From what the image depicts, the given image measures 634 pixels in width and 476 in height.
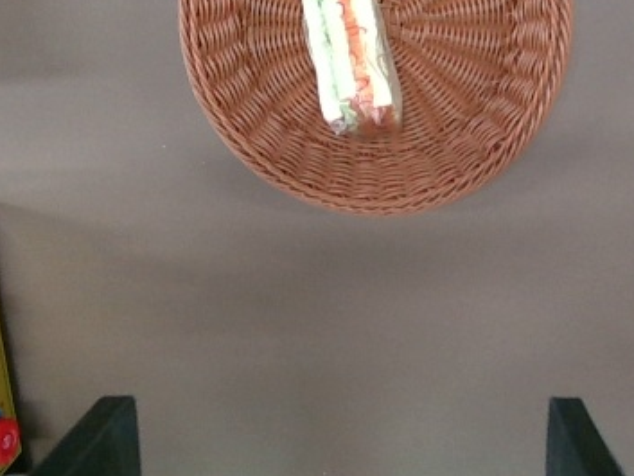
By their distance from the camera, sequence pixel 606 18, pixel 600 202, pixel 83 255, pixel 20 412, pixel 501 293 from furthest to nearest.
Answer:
pixel 20 412 > pixel 83 255 > pixel 501 293 > pixel 600 202 > pixel 606 18

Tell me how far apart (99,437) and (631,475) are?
0.662 metres

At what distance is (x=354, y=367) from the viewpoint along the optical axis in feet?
2.192

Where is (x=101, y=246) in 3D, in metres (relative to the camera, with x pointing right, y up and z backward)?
(-0.194, -0.007, -0.663)

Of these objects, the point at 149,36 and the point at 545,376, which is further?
the point at 545,376

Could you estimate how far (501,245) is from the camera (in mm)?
605

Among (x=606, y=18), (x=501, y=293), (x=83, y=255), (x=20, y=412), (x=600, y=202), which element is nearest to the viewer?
(x=606, y=18)

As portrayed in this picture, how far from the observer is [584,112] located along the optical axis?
0.554 metres

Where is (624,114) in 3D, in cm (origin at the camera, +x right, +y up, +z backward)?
(25.6, 10.3, -54.9)

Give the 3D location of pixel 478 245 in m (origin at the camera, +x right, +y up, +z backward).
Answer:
(0.144, -0.006, -0.608)

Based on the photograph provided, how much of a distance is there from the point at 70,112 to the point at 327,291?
0.273 meters

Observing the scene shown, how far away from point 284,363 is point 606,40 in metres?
0.409

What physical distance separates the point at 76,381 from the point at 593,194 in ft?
1.701

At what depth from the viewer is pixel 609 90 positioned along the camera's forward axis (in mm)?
545

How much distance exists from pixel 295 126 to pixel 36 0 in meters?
0.238

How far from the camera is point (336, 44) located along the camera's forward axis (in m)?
0.474

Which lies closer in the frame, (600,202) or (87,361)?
(600,202)

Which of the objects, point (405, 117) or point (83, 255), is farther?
point (83, 255)

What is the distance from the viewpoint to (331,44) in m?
0.475

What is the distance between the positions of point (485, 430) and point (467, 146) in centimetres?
28.8

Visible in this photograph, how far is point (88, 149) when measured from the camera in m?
0.632

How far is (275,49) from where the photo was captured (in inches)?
22.26

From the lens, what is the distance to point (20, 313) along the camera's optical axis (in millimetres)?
698
